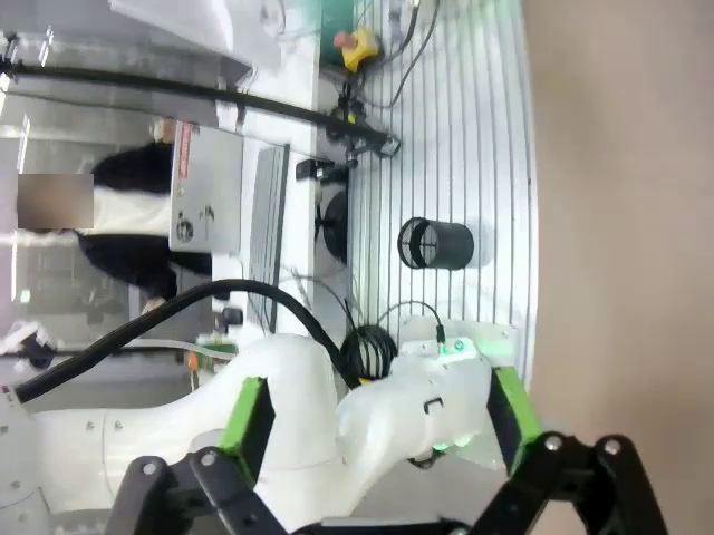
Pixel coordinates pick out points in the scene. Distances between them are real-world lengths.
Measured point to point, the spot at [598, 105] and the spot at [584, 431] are 340 mm apart.
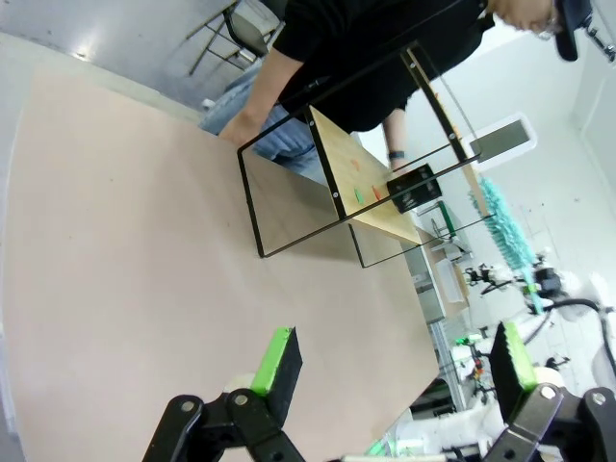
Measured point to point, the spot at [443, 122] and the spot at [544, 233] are 3085 mm apart.
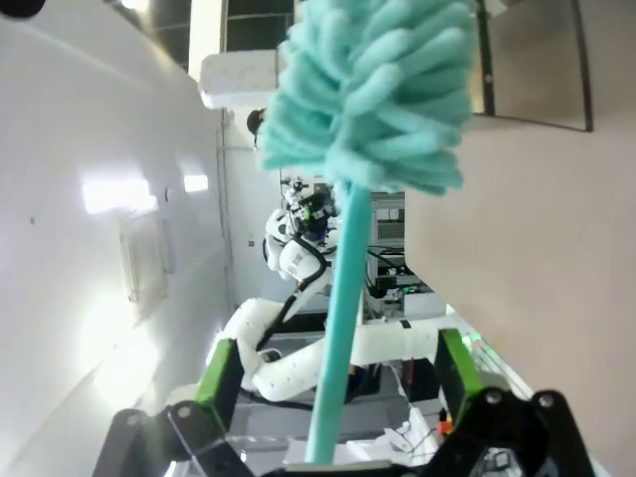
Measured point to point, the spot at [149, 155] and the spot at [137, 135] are 293 mm apart.
